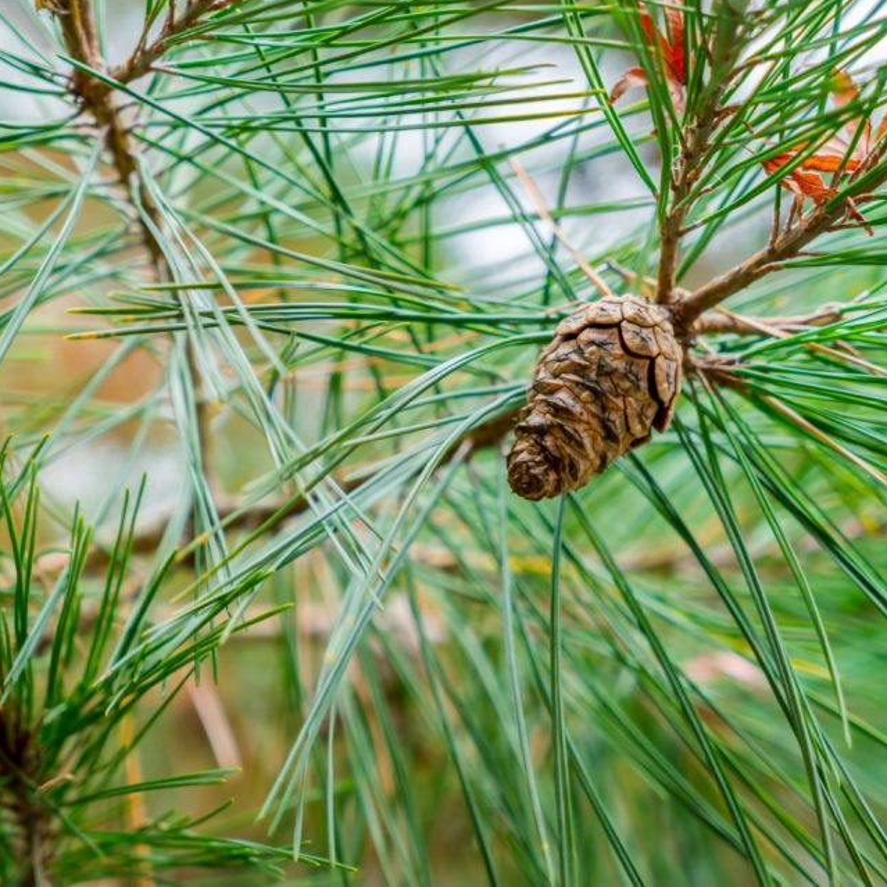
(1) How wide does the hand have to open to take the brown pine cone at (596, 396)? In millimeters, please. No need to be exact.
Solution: 27
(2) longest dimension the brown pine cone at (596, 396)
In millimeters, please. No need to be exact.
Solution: 47
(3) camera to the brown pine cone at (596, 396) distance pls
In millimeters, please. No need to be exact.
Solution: 294
